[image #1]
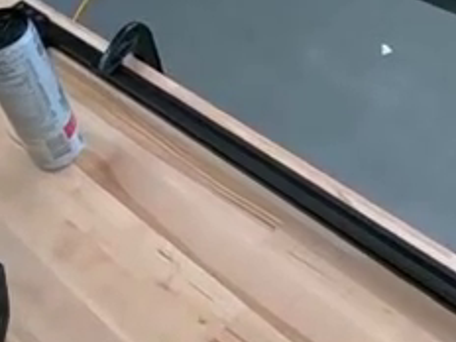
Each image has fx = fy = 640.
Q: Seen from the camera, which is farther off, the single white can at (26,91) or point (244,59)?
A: point (244,59)
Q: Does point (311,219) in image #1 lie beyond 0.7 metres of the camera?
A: no
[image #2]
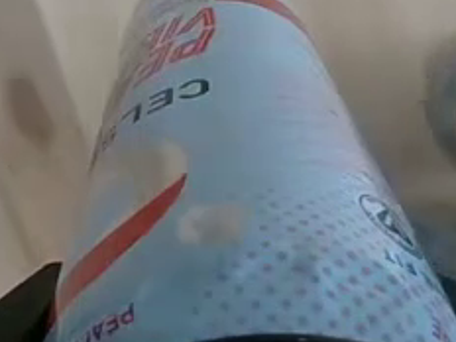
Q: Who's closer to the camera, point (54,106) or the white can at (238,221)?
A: the white can at (238,221)
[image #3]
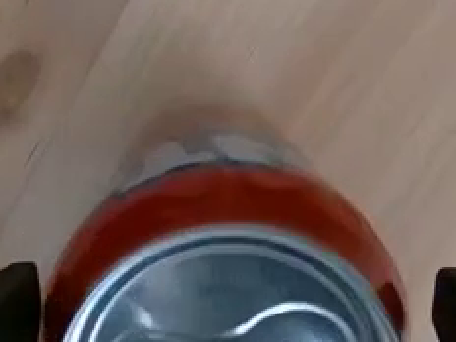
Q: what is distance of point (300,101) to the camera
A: 0.21 metres
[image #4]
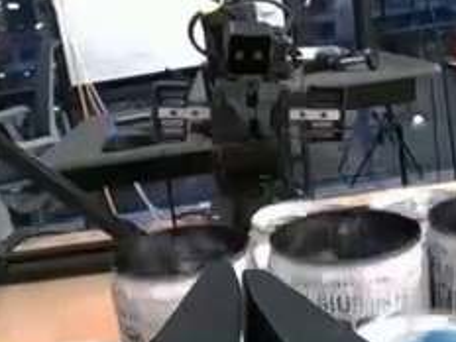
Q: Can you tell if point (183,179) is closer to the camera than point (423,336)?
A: no
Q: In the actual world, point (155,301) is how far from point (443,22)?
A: 3.64 metres
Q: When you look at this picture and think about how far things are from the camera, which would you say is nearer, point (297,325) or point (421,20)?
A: point (297,325)
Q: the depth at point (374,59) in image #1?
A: 1.93 metres
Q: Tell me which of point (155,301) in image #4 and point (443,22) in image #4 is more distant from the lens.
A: point (443,22) in image #4
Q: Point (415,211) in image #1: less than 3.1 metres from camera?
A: yes
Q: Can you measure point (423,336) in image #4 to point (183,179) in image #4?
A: 1.07 metres
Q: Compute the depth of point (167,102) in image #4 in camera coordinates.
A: 0.61 metres
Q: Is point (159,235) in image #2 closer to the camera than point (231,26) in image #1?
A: yes
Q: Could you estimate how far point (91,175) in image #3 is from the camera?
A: 0.21 metres
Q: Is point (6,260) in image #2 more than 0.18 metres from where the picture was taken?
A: yes
